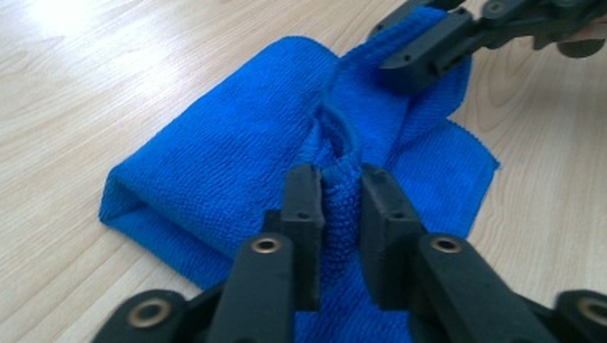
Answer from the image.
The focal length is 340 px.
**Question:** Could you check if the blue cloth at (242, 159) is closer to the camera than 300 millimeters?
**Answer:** yes

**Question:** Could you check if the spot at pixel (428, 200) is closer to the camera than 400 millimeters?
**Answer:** yes

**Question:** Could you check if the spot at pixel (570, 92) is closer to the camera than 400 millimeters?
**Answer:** yes

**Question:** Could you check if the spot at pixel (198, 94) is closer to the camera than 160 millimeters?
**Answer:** no

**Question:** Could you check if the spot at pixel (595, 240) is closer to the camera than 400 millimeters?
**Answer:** yes

